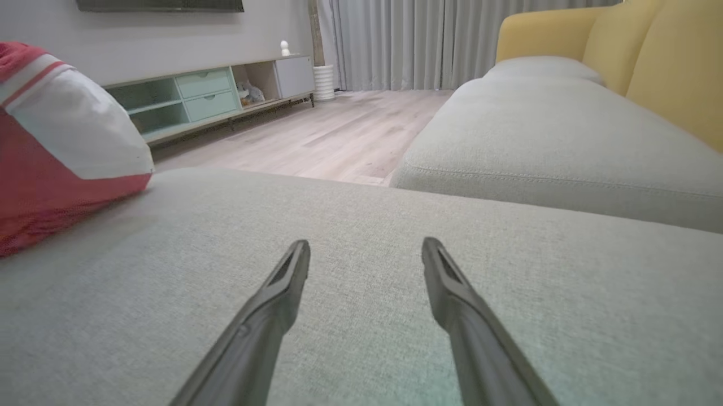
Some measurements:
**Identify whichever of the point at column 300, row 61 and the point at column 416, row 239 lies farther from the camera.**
the point at column 300, row 61

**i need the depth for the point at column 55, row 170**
around 282mm

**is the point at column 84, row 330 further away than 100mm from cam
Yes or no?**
yes

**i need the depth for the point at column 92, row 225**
around 312mm

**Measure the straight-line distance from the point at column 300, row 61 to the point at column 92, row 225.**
around 2769mm

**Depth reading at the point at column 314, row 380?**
around 138mm

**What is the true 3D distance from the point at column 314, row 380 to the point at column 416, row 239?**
around 133mm

